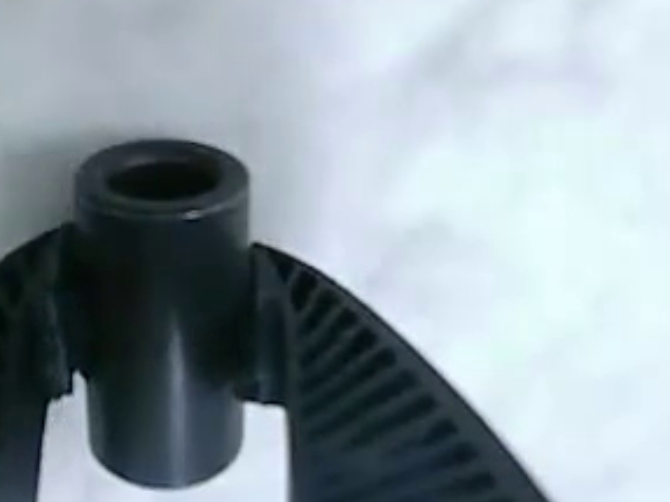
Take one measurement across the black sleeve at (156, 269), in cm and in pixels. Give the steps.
Physical size ≈ 4.3 cm
Opposite edges: (150, 486), (161, 141)
Size in pixels = sqrt((161 - 150)^2 + (486 - 141)^2) = 345 px
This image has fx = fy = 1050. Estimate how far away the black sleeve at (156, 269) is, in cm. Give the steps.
Depth = focal length * physical size / size in pixels = 1050 * 4.3 / 345 = 13.1 cm
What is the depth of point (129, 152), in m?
0.13
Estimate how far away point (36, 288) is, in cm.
12.1
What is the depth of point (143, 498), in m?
0.16
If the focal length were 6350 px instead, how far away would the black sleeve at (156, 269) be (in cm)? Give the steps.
Depth = focal length * physical size / size in pixels = 6350 * 4.3 / 345 = 79.1 cm
